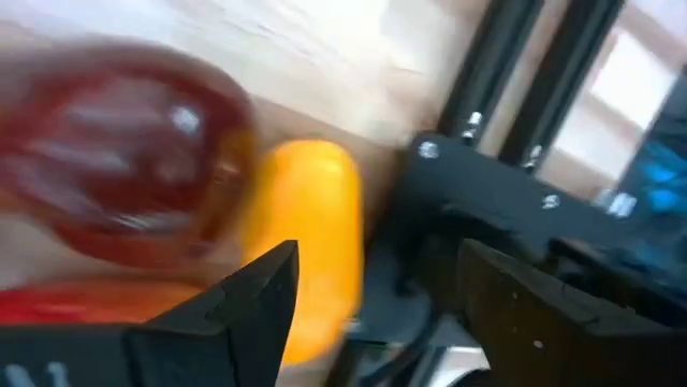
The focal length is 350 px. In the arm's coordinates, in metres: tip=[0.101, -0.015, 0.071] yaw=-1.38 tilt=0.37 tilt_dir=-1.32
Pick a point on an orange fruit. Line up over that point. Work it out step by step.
Orange fruit: pixel (306, 237)
Going straight down, the gripper lands at: (329, 205)
Gap right in the image ≈ -0.011 m
Gap up in the image ≈ -0.012 m
Image right, in the arm's axes = (cos(yaw), sin(yaw)) = (cos(-1.38), sin(-1.38)) = (0.190, -0.982)
Image up, in the arm's axes = (-sin(yaw), cos(yaw)) = (0.982, 0.190)
Move = gap right × image right + gap up × image up = -0.011 × (0.190, -0.982) + (-0.012) × (0.982, 0.190) = (-0.014, 0.009) m
New position = tip + move = (0.101, -0.015) + (-0.014, 0.009) = (0.087, -0.006) m
Distance to move = √((-0.014)² + 0.009²) = 0.017 m
Lined up before moving (within 0.02 m)? 0.017 < 0.02, so yes
